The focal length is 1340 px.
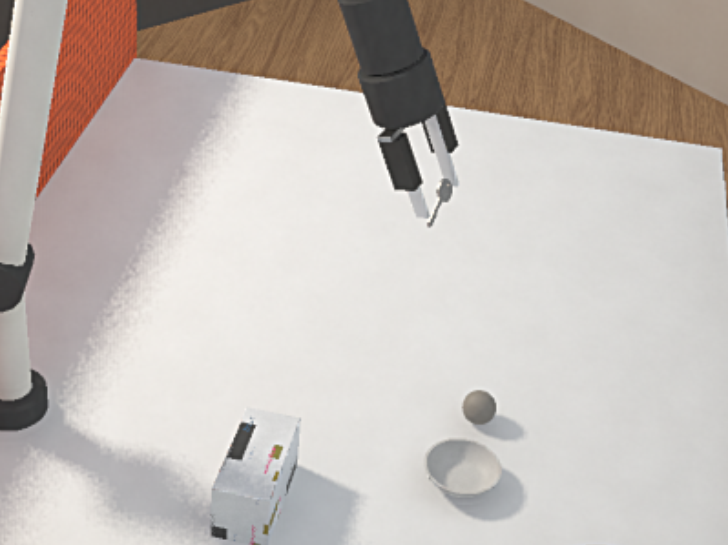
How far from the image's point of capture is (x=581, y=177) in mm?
2019

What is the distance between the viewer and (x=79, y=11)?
190.0cm

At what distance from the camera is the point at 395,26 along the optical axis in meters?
1.23

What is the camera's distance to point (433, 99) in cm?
127.3

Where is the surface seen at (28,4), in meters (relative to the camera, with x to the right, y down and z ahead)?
(-0.303, -0.242, 1.202)

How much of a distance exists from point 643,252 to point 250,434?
0.71 m

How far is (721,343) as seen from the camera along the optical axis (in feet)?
5.65

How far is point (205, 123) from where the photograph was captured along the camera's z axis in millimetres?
2061

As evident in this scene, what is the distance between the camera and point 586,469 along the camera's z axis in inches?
59.76

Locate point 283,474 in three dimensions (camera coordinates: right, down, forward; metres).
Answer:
(-0.083, 0.210, 1.404)

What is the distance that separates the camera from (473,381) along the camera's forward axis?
162.3 centimetres

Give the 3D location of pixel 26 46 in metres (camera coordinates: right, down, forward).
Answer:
(-0.310, -0.208, 1.225)

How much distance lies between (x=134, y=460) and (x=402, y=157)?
0.47 meters

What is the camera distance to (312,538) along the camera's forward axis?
140.4cm
